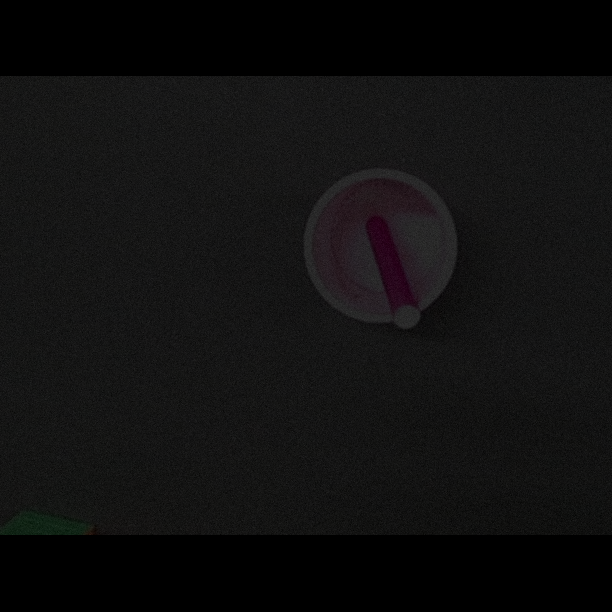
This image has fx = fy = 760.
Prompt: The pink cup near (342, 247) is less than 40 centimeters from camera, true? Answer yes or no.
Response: No

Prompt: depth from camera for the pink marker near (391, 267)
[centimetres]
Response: 45.6 centimeters

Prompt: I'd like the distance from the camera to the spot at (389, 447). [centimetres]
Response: 56.3 centimeters

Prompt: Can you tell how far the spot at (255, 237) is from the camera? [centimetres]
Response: 55.7 centimeters

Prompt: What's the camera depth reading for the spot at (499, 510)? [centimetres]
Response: 55.6 centimeters

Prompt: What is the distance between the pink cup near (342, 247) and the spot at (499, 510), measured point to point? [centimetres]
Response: 22.9 centimeters

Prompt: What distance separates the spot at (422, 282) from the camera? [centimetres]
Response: 51.7 centimeters

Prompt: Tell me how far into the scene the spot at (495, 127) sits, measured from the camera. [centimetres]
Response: 52.2 centimeters

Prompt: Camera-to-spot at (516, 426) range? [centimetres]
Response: 54.6 centimeters

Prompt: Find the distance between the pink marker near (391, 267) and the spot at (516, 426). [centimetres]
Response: 17.7 centimeters

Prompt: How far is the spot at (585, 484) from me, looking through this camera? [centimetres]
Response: 54.4 centimeters

